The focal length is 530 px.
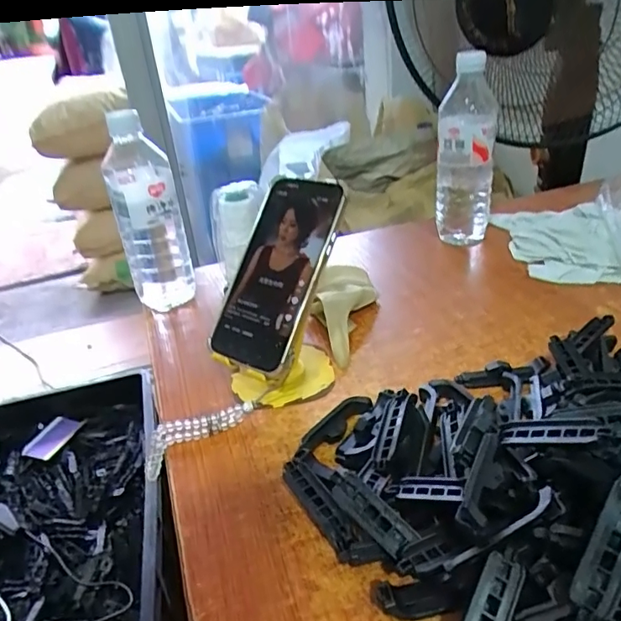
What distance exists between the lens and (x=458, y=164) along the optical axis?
0.647 m

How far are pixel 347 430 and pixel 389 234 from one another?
422mm

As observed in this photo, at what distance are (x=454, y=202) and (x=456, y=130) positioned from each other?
0.089 metres

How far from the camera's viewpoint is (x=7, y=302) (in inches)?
84.13

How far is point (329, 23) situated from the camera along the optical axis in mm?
1430

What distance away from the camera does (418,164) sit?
1.066 m

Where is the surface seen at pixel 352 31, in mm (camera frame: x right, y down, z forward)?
(121, -799, 1511)

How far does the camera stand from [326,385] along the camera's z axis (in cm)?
46.0

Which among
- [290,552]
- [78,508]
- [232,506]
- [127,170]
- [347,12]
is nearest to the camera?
[290,552]

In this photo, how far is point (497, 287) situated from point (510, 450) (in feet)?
0.999

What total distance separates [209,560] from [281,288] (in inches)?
8.18

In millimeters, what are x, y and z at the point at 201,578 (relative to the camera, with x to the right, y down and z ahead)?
(-65, 160, 313)

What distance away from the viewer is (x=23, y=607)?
678 millimetres

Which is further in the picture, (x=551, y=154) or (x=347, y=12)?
(x=347, y=12)

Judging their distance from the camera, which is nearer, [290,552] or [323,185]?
[290,552]

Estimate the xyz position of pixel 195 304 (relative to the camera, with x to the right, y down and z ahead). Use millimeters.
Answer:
(-133, -7, 607)

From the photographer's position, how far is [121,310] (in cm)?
189.0

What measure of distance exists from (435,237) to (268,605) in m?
0.552

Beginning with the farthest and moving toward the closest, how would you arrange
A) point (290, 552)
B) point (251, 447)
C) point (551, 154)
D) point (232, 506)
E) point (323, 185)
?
point (551, 154), point (323, 185), point (251, 447), point (232, 506), point (290, 552)

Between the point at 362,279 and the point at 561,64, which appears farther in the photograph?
the point at 561,64

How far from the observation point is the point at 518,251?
660mm

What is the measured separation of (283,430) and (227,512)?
82 mm

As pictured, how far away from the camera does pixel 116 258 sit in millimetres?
2013
